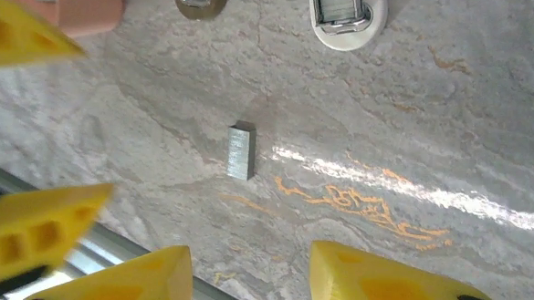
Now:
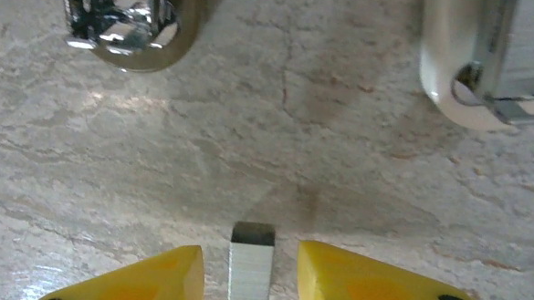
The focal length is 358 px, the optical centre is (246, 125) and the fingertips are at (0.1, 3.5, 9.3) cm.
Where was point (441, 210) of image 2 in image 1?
[347, 121]
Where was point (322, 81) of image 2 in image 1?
[275, 30]
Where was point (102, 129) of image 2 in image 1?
[183, 57]
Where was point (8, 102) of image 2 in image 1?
[151, 43]
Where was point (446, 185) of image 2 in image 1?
[347, 101]
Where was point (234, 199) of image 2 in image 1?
[236, 103]
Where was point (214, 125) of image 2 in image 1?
[228, 55]
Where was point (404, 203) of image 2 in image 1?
[324, 114]
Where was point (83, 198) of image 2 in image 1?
[171, 99]
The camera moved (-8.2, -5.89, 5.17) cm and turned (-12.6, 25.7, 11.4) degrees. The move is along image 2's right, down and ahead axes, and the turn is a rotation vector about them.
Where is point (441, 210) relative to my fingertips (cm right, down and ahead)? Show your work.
Same point in image 1: (347, 121)
Lens distortion: small
Without the rotation = (347, 121) rotated by (12.6, -25.7, -11.4) degrees = (173, 37)
Disparity in x = 173 - 441 = -268 px
Pixels from centre = 173 - 246 = -73 px
Depth = (focal length × move right - pixels from centre × move ahead) / disparity = (358 × (-8.2) - (-73) × 5.17) / (-268) = (-2935.6 - (-377.41)) / (-268) = -2558.19 / (-268) = 9.5 cm
Right of the camera = (x - centre x) × depth / focal length = (441 - 246) × 9.5 / 358 = 5.2 cm
Down from the camera = (y - centre y) × depth / focal length = (210 - 125) × 9.5 / 358 = 2.3 cm
Offset = (right, down, depth) - fingertips = (5.2, 2.3, 9.5) - (0.1, 3.5, 9.3) = (5.1, -1.2, 0.2) cm
Between the fingers? no
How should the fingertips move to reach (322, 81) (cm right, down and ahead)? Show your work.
Same point in image 1: (275, 30)
Lens distortion: small
Without the rotation = (275, 30) rotated by (12.6, -25.7, -11.4) degrees = (70, -61)
Disparity in x = 70 - 322 = -252 px
Pixels from centre = 70 - 246 = -176 px
Depth = (focal length × move right - pixels from centre × move ahead) / disparity = (358 × (-8.2) - (-176) × 5.17) / (-252) = (-2935.6 - (-909.92)) / (-252) = -2025.68 / (-252) = 8.0 cm
Right of the camera = (x - centre x) × depth / focal length = (322 - 246) × 8.0 / 358 = 1.7 cm
Down from the camera = (y - centre y) × depth / focal length = (81 - 125) × 8.0 / 358 = -1.0 cm
Offset = (right, down, depth) - fingertips = (1.7, -1.0, 8.0) - (0.1, 3.5, 9.3) = (1.6, -4.5, -1.3) cm
Between the fingers? no
